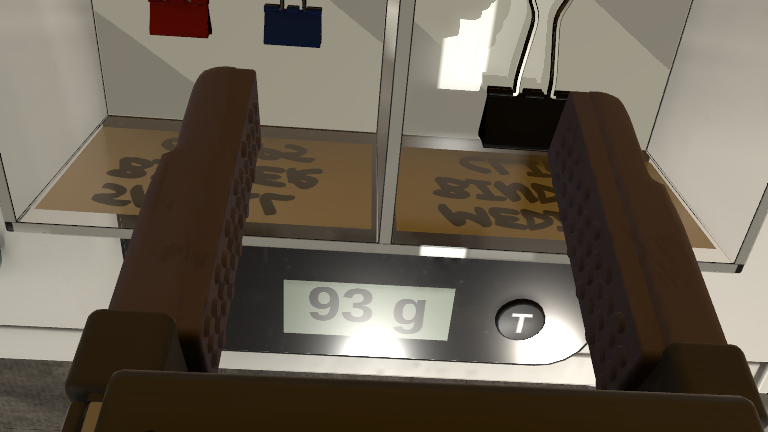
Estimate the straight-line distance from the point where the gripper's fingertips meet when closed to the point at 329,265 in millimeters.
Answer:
111

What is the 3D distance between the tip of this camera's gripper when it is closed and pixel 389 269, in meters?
0.11

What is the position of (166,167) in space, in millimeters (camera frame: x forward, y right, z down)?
(102, -33, -7)

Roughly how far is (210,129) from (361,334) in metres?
0.15

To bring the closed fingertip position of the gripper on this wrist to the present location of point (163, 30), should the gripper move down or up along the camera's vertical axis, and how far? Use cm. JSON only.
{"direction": "up", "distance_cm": 2.9}

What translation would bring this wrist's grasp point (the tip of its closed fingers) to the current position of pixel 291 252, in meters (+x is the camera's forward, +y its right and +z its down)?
(0.100, -0.036, 0.032)

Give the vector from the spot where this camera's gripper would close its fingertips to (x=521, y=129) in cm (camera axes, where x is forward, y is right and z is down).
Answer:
(6.3, 3.4, -0.5)

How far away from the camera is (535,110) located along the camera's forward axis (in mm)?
191

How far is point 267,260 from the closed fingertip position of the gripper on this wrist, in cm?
11.6

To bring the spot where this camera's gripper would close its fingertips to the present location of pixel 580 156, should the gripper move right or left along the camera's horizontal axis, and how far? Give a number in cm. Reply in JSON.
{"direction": "right", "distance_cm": 2.9}

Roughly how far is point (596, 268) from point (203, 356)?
0.196 ft

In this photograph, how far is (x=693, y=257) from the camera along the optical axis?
0.10m

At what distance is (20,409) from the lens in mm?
1417

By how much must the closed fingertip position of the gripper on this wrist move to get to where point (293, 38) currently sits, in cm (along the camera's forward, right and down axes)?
(5.2, -2.9, -2.8)

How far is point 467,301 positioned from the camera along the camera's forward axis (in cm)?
24.0

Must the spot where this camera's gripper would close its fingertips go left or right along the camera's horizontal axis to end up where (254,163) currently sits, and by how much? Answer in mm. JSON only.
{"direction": "left", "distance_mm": 29}

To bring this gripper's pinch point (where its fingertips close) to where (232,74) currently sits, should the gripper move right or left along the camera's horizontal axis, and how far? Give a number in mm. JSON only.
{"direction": "left", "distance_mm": 31}

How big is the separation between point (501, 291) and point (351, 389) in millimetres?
174

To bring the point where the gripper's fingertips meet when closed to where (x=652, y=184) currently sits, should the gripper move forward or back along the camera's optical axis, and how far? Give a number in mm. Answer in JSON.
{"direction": "back", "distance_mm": 20}

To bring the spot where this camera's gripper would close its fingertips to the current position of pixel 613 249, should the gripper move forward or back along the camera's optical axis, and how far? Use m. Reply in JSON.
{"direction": "back", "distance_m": 0.029}
